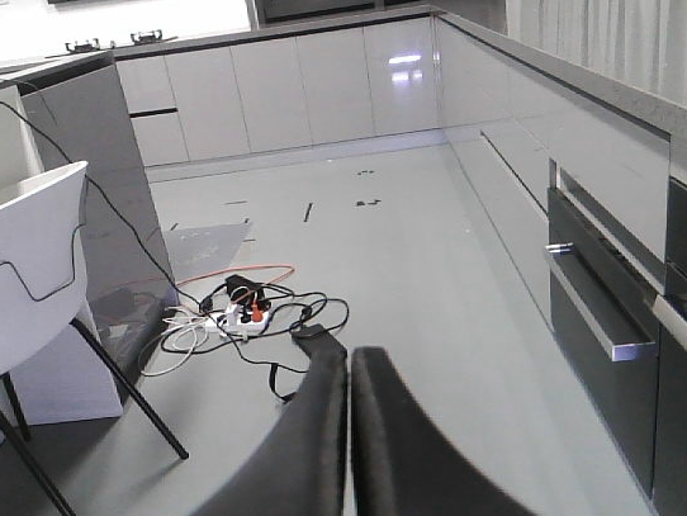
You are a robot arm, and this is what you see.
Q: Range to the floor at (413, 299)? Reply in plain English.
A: The z-distance from the camera to the floor at (413, 299) is 2131 millimeters.
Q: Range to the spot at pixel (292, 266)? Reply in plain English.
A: The z-distance from the camera to the spot at pixel (292, 266) is 2523 millimeters.
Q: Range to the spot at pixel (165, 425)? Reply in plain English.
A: The z-distance from the camera to the spot at pixel (165, 425) is 1538 millimeters.
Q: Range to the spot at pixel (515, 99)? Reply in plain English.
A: The z-distance from the camera to the spot at pixel (515, 99) is 1640 millimeters.
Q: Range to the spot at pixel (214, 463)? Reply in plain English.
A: The z-distance from the camera to the spot at pixel (214, 463) is 1528 millimeters.
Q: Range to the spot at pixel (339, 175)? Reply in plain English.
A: The z-distance from the camera to the spot at pixel (339, 175) is 3624 millimeters.
